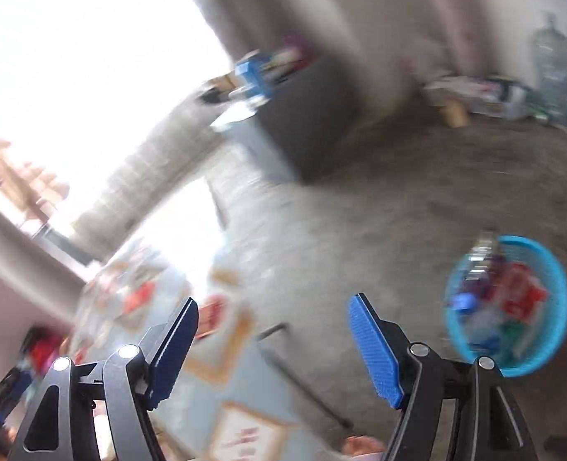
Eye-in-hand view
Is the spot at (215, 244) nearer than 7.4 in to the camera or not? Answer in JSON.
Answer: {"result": false}
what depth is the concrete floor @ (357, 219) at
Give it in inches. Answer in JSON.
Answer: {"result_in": 34.1}
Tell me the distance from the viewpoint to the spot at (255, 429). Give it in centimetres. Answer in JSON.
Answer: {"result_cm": 15.9}
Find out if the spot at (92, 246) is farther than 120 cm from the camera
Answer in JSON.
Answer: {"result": true}
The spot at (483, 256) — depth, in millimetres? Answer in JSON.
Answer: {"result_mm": 328}
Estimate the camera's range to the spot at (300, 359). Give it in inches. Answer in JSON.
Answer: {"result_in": 26.5}
